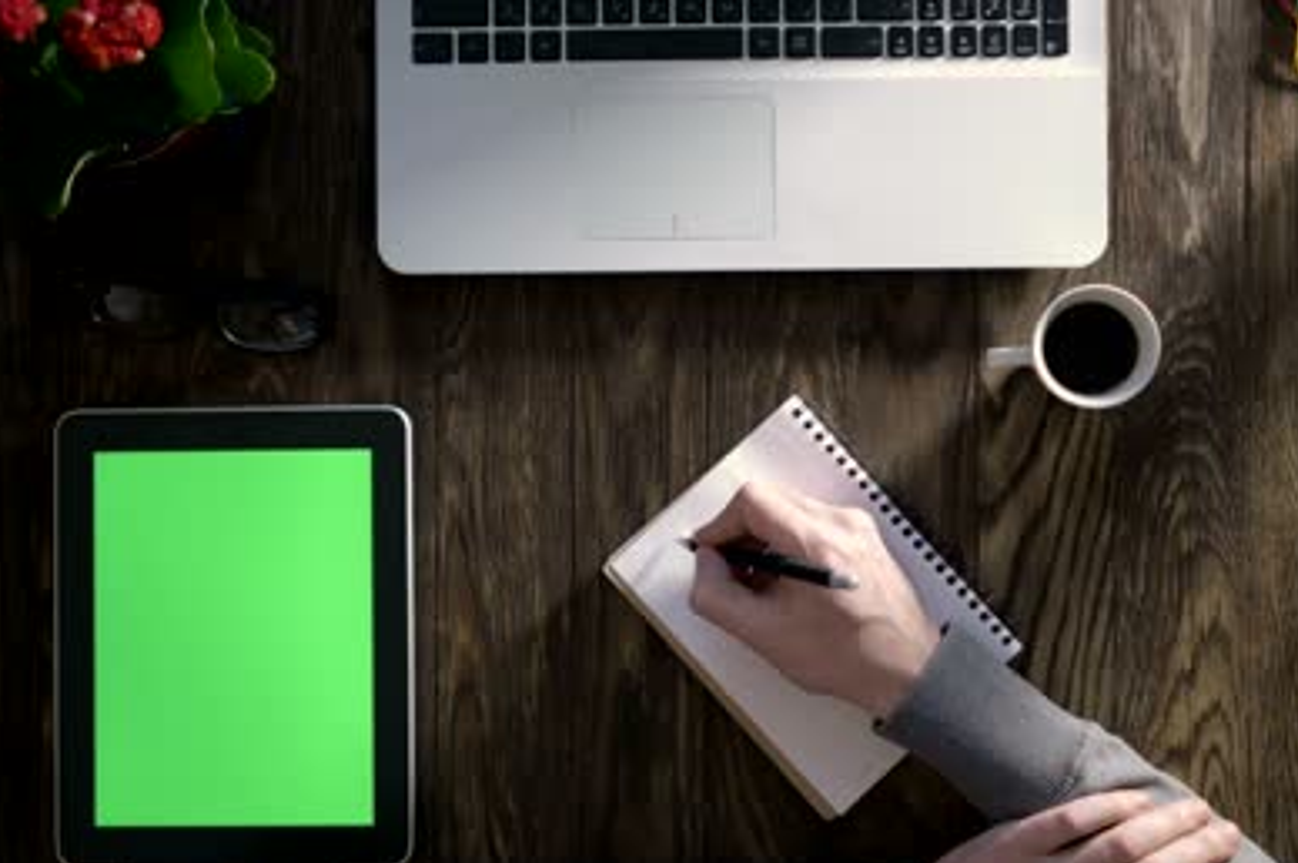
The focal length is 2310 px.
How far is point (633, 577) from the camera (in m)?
1.225
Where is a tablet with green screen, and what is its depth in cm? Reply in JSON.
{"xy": [235, 637], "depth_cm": 120.8}
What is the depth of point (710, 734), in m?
1.246
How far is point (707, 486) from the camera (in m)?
1.226
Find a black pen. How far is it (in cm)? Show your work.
Position in the image: (777, 566)
Opposite edges: (680, 540), (854, 583)
Size in pixels = sqrt((854 - 680)^2 + (583 - 540)^2) = 179 px
True size: about 9.2 cm
Depth = focal length * true size / size in pixels = 2310 * 9.2 / 179 = 118.7 cm
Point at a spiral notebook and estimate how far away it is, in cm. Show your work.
Position in the image: (737, 670)
Opposite edges: (734, 449), (858, 797)
Size in pixels = sqrt((858 - 734)^2 + (797 - 449)^2) = 369 px
True size: about 19.6 cm
Depth = focal length * true size / size in pixels = 2310 * 19.6 / 369 = 122.7 cm
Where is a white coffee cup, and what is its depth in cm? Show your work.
Position in the image: (1038, 352)
Opposite edges: (985, 369), (1159, 332)
Size in pixels = sqrt((1159 - 985)^2 + (369 - 332)^2) = 178 px
True size: about 9.2 cm
Depth = focal length * true size / size in pixels = 2310 * 9.2 / 178 = 119.4 cm
